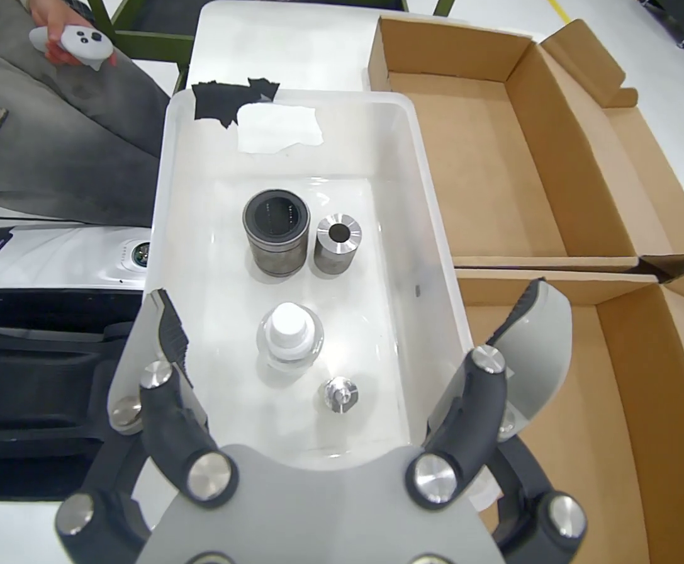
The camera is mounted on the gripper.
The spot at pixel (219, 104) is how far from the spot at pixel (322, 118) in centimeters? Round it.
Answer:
9cm
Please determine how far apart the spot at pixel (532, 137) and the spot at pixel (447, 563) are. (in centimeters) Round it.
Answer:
46cm
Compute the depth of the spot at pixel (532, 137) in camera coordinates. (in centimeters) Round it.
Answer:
38cm
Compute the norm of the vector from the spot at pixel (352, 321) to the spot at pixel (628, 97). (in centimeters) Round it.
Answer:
59cm
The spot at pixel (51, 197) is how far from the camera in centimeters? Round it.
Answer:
47cm
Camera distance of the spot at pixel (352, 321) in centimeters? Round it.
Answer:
28cm
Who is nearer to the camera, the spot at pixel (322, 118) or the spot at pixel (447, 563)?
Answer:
the spot at pixel (447, 563)
